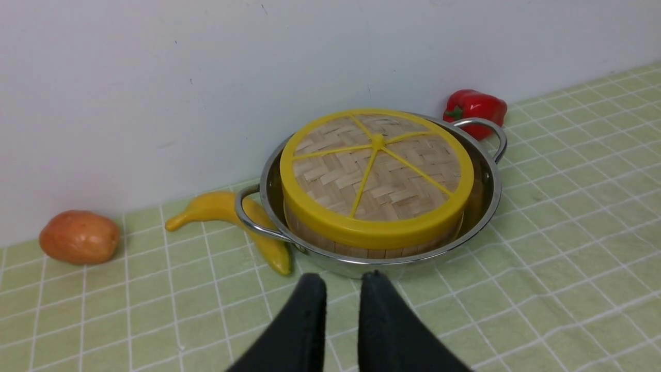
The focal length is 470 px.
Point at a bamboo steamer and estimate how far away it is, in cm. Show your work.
Pixel: (377, 174)
Endpoints: (282, 183), (473, 183)
Size in the image = 473 − 282 = 191 px
Real size ≈ 20.6 cm
Depth = focal length × real size / size in the image = 470 × 20.6 / 191 = 50.7 cm
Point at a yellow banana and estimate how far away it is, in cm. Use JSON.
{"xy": [209, 207], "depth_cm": 59.0}
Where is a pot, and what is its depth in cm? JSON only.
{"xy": [349, 266], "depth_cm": 47.2}
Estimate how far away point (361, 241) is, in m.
0.465
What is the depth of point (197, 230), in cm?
59.5
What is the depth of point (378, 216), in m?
0.468
